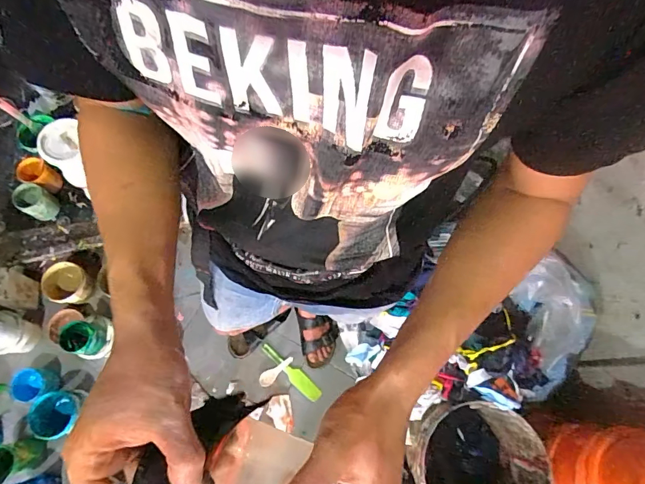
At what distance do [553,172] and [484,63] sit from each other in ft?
0.582

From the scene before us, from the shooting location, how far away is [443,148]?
0.823ft

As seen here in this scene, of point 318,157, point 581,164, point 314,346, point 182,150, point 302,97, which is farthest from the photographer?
point 314,346

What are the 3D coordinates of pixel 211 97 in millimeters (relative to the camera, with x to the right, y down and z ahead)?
(-70, -91, 263)

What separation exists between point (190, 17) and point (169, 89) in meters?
0.071

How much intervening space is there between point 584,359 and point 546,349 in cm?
15.5

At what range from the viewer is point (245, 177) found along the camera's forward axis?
0.343 m

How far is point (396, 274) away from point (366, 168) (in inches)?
10.57

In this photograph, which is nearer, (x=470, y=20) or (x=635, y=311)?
(x=470, y=20)

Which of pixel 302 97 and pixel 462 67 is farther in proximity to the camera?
pixel 302 97

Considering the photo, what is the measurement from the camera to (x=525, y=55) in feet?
0.680

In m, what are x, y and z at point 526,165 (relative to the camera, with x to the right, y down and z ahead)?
(0.172, -0.064, 0.350)

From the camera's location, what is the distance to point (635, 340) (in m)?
1.010

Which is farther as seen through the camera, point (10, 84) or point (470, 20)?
point (10, 84)

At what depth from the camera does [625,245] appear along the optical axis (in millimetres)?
1013

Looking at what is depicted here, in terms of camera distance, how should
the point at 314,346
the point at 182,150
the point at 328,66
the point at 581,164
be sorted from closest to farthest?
the point at 328,66 → the point at 581,164 → the point at 182,150 → the point at 314,346

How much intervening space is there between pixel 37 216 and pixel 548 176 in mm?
1377

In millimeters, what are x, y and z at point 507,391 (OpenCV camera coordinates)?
(445, 358, 1000)

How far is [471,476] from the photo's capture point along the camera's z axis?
45.49 inches

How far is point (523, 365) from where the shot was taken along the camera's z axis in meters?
1.056

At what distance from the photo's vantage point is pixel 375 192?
298 millimetres

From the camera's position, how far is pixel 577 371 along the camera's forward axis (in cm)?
115.8

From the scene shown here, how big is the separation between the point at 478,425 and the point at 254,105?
4.108 ft
